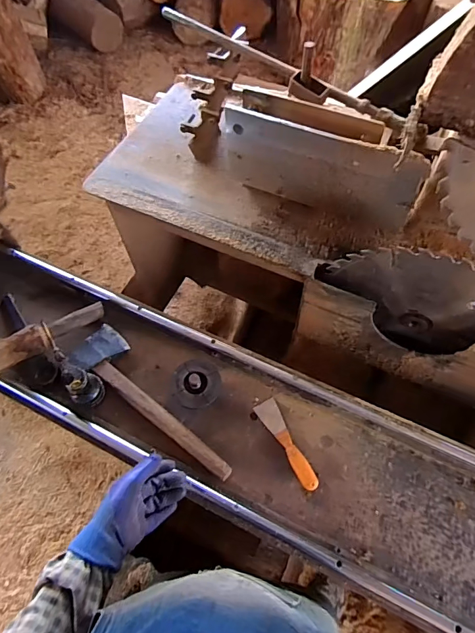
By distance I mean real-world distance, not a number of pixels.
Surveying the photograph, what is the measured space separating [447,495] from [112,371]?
725mm

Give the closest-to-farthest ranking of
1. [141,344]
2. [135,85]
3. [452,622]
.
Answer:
[452,622] < [141,344] < [135,85]

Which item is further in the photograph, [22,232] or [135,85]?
[135,85]

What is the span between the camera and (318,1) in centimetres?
201.1

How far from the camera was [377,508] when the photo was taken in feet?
2.509

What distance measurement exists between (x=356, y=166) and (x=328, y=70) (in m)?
2.019

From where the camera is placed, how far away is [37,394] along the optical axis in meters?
0.902

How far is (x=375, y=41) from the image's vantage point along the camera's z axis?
2.277 metres

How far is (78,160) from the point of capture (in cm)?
216.2

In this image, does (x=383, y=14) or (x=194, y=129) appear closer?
(x=194, y=129)

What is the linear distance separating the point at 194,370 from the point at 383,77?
2.797 feet

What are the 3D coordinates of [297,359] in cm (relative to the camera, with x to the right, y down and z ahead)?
(18.4, 13.3, 125.4)

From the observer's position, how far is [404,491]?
2.554 feet

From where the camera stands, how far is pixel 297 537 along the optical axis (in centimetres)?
72.8

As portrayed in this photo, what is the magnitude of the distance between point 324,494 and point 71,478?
105.4 cm

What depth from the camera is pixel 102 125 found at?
237.4cm

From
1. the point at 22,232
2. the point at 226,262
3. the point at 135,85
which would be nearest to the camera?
the point at 226,262

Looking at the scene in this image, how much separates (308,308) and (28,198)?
5.823 ft

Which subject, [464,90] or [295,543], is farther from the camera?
[295,543]

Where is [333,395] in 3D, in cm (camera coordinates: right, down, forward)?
(20.2, 16.5, 84.8)

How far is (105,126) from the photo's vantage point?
7.784 feet

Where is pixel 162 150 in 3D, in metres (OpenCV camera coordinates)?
(-0.196, -0.436, 1.063)

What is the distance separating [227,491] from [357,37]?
246.2cm
